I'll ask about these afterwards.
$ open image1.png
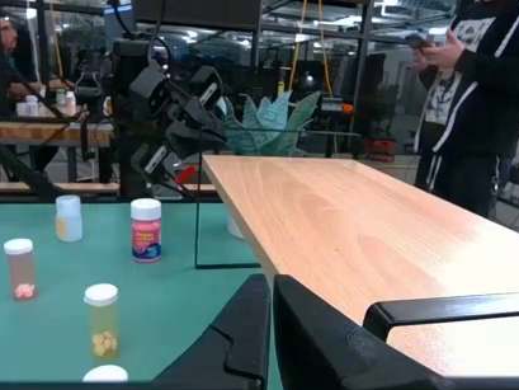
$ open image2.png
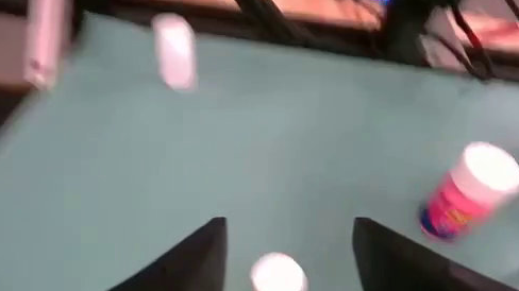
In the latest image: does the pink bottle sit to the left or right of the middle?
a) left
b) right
b) right
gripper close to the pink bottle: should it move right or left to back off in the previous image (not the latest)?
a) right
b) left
a) right
